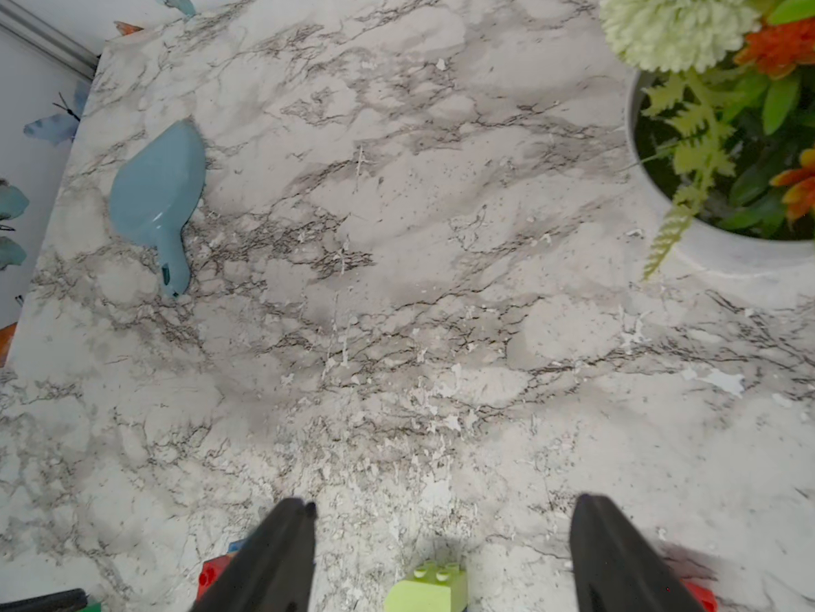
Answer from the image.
Query: gap between jaw tips and the green brick at (429,598)? A rough figure will do.
Result: 0.24 meters
Query: How much more forward travel do the fingers need to be level with the potted plant? A rough figure will do.
Result: 0.13 meters
Query: teleop check: sideways distance from claw to the potted plant? A rough figure will do.
Result: right: 0.15 meters
Query: Should the gripper go up or down in the onboard camera view so it's aimed squarely at the potted plant?
Result: up
